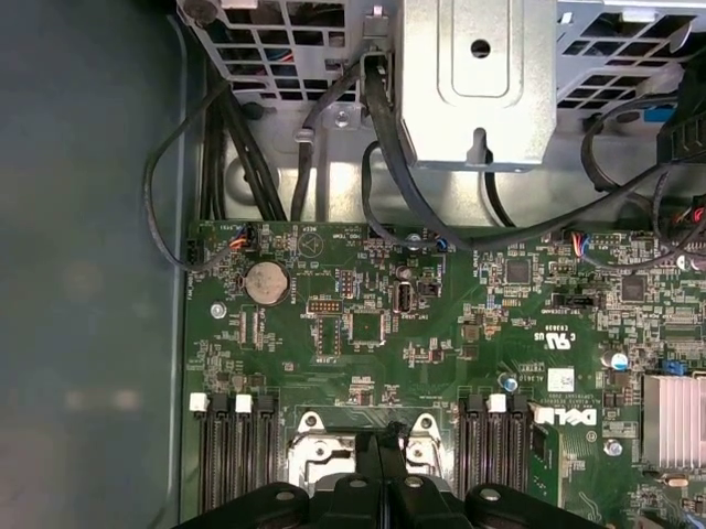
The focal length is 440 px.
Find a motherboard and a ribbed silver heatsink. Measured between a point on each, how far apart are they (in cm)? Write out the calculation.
Motherboard: at (525, 368), depth: about 21.6 cm
Ribbed silver heatsink: at (675, 399), depth: about 20.5 cm
Difference in the image plane: about 6.8 cm
Depth difference = 21.6 - 20.5 = 1.1 cm
Distance = sqrt(difference in the image plane^2 + depth difference^2) = sqrt(6.8^2 + 1.1^2) = 6.9 cm
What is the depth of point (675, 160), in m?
0.17
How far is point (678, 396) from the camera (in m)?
0.20
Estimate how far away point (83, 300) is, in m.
0.14
